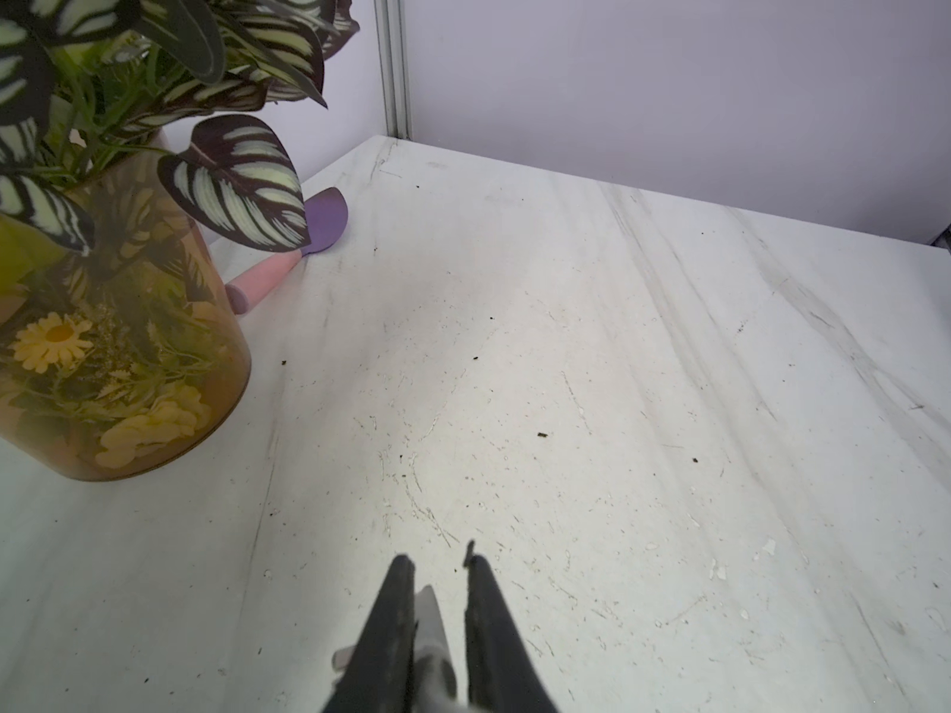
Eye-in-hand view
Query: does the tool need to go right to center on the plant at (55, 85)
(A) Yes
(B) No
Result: (B)
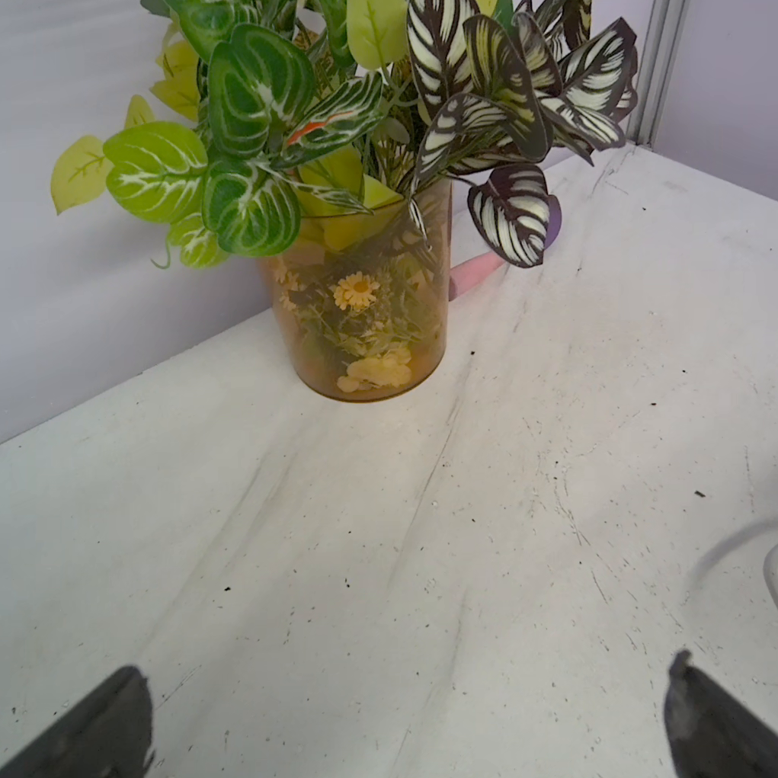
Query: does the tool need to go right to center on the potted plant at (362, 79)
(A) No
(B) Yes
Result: (A)
